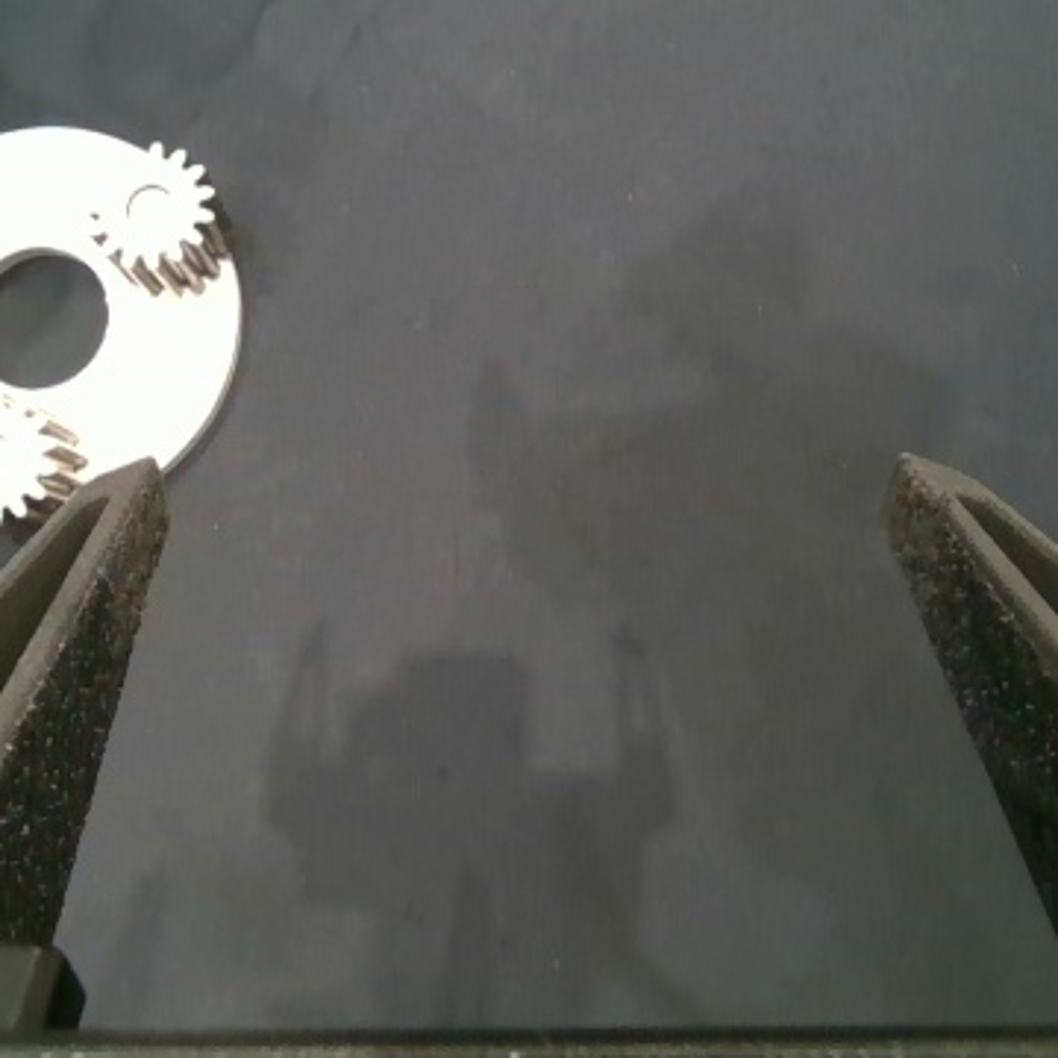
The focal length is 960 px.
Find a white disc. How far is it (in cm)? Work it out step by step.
Position in the image: (1, 204)
Opposite edges: (21, 130), (50, 417)
Size in pixels = √((50 - 21)² + (417 - 130)²) = 288 px
Actual size ≈ 10.5 cm
Distance from the camera = focal length × actual size / size in pixels = 960 × 10.5 / 288 = 35.0 cm
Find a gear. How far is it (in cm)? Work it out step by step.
Position in the image: (160, 230)
Opposite edges: (128, 279), (206, 186)
Size in pixels = √((206 - 128)² + (279 - 186)²) = 121 px
Actual size ≈ 3.9 cm
Distance from the camera = focal length × actual size / size in pixels = 960 × 3.9 / 121 = 30.9 cm
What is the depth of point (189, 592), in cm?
32.2
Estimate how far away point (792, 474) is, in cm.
31.9
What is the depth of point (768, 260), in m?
0.33
